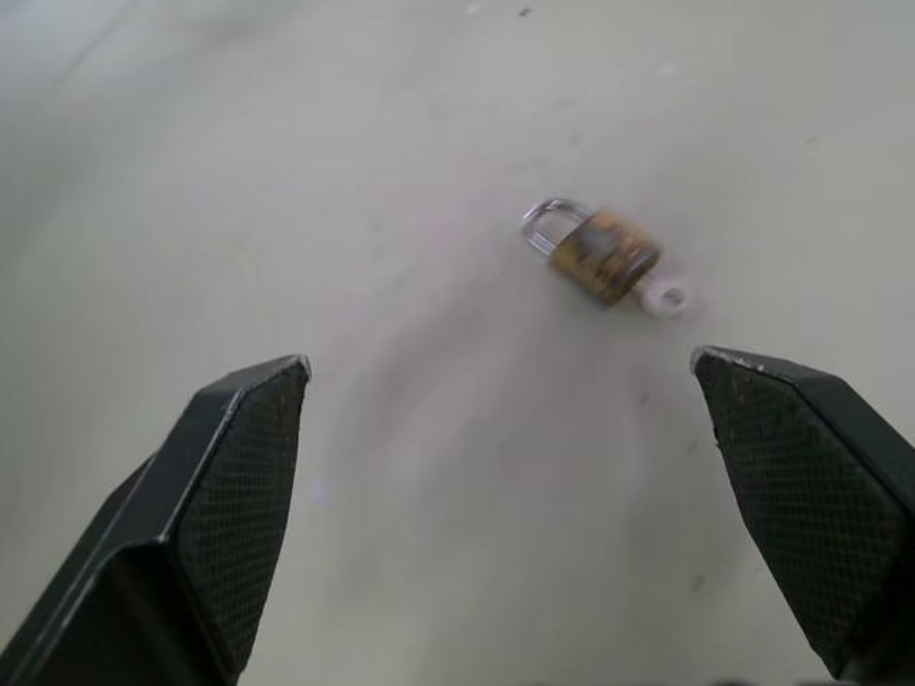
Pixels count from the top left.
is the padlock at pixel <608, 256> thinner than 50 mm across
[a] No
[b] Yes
b
